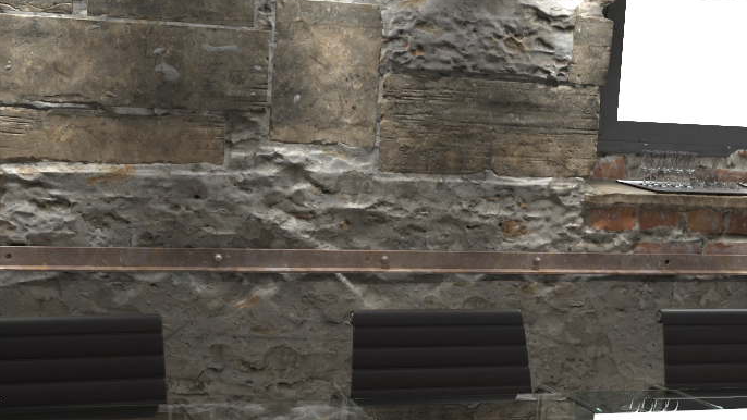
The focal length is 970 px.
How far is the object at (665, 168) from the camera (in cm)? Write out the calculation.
Opposite edges: (641, 168), (696, 168)
Actual size: about 21.0 cm
Size in pixels = 696 - 641 = 55 px
Distance from the camera = focal length * actual size / size in pixels = 970 * 21.0 / 55 = 370.4 cm
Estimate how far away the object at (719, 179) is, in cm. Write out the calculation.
Opposite edges: (689, 180), (745, 192)
Actual size: about 21.9 cm
Size in pixels = sqrt((745 - 689)^2 + (192 - 180)^2) = 57 px
Distance from the camera = focal length * actual size / size in pixels = 970 * 21.9 / 57 = 372.7 cm
